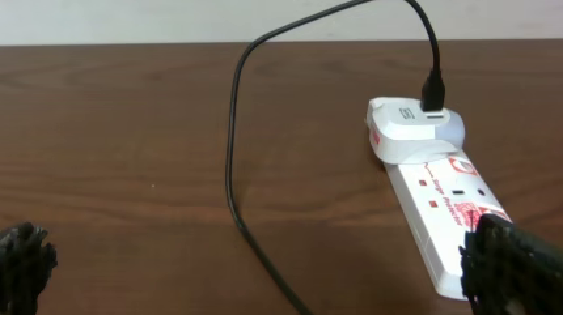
Relative to the white adapter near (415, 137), the gripper is on the left.
In the image, the sideways direction toward the black plug for the gripper is right.
